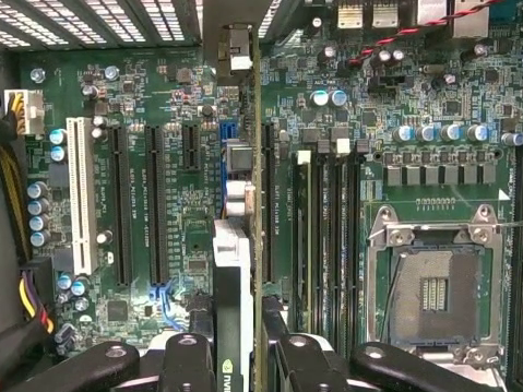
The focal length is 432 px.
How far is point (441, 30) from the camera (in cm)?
21.4
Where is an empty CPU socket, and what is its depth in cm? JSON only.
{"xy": [430, 287], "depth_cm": 24.5}
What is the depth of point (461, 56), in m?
0.23
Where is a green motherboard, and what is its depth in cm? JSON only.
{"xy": [143, 106], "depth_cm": 24.1}
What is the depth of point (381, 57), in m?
0.22
